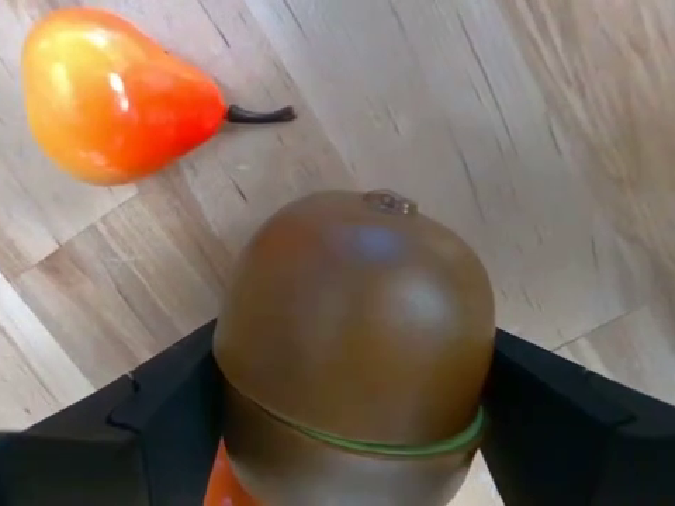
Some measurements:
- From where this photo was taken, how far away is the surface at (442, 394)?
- 7.5 cm
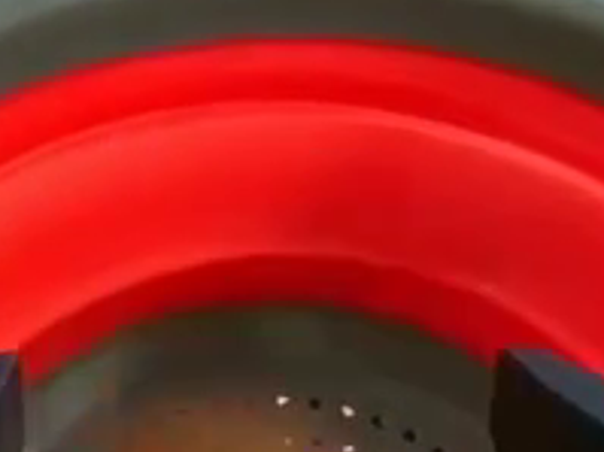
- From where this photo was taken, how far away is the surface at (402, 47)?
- 17.6 cm
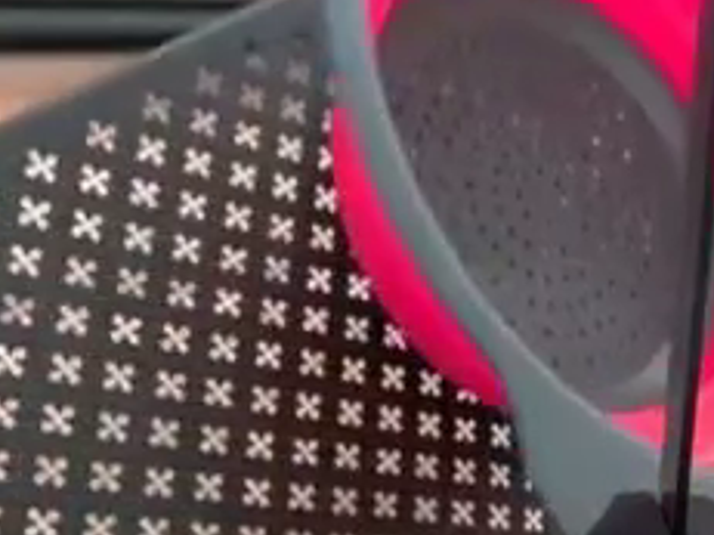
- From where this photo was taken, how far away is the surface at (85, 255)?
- 24.8 cm
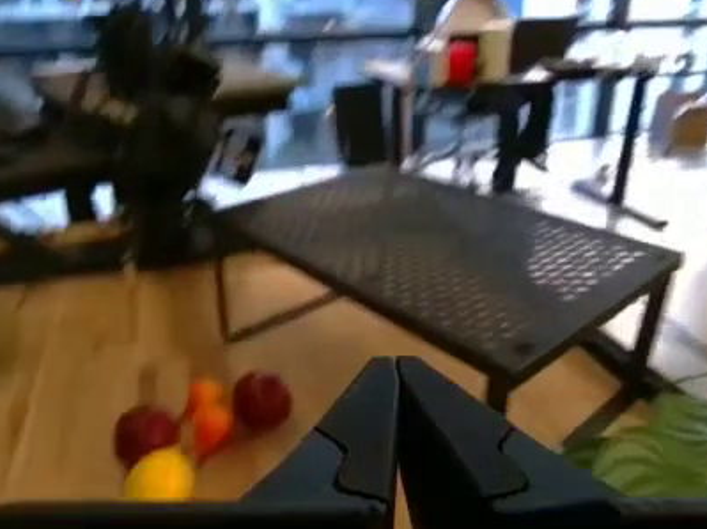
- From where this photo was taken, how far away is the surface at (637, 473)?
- 23.4 cm
